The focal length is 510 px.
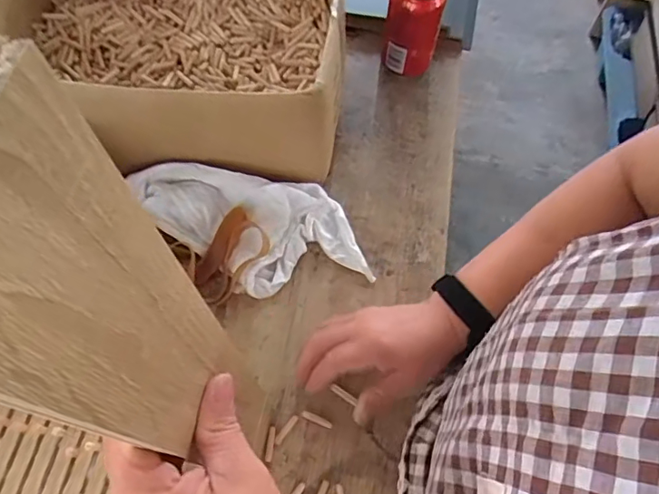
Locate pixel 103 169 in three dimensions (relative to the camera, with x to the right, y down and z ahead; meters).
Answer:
(-0.062, -0.021, 0.138)

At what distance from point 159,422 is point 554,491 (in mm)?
163

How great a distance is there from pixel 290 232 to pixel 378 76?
0.849ft

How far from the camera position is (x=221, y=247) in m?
0.527

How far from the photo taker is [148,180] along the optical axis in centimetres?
52.6

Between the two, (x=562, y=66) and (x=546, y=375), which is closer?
(x=546, y=375)

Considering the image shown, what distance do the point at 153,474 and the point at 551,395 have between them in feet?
0.574

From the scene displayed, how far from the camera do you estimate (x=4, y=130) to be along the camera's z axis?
101 mm

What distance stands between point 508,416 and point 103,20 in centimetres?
60.5

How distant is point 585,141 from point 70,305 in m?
1.568

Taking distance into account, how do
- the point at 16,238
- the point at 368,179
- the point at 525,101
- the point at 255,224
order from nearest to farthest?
the point at 16,238
the point at 255,224
the point at 368,179
the point at 525,101

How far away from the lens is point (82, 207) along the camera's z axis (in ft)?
0.427

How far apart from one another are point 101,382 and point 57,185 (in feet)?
0.209

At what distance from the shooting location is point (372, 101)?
0.639m

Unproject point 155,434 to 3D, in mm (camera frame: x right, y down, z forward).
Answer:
(-68, 74, 195)

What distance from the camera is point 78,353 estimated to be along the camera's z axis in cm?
13.7

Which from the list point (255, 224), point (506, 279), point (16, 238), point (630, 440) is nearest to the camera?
point (16, 238)

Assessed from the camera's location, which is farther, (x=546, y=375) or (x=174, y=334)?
(x=546, y=375)

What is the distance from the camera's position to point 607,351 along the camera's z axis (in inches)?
8.08

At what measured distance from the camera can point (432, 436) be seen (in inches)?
15.73

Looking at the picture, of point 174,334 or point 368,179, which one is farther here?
point 368,179

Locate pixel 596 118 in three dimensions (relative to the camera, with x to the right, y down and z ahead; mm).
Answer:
(783, -376, 1502)

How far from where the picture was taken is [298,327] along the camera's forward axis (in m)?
0.502
